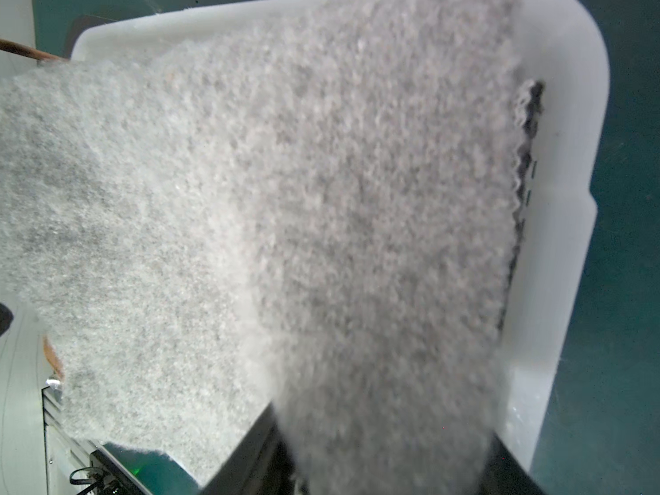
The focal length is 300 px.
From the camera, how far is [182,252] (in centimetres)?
14.1

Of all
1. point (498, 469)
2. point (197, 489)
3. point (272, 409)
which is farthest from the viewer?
point (197, 489)

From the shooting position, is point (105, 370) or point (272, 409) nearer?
point (272, 409)

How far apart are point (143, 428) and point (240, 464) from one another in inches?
6.25

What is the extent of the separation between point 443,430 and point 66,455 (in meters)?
0.796

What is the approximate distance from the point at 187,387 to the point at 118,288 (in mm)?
60

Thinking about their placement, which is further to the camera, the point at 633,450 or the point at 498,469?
the point at 633,450

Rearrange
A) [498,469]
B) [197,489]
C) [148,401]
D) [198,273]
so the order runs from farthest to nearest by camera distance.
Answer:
1. [197,489]
2. [148,401]
3. [198,273]
4. [498,469]

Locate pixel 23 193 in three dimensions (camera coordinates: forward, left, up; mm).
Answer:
(159, 149, 25)

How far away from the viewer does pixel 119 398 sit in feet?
0.614

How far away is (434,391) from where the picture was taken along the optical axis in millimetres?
77

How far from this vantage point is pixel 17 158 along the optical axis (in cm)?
15.4

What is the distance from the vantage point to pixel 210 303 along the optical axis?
145 mm

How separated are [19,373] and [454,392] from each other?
32.19 inches

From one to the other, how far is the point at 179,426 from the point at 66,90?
0.534 feet

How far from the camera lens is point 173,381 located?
0.169 meters

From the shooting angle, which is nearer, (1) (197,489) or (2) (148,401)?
(2) (148,401)

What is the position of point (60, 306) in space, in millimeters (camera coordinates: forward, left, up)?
(179, 147, -30)

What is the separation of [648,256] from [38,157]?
1.035 feet

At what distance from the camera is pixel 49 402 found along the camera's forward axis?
0.623m

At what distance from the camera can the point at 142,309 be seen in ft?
0.544

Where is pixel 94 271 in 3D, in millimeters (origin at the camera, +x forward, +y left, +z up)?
(167, 121, -11)

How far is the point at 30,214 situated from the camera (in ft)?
0.529
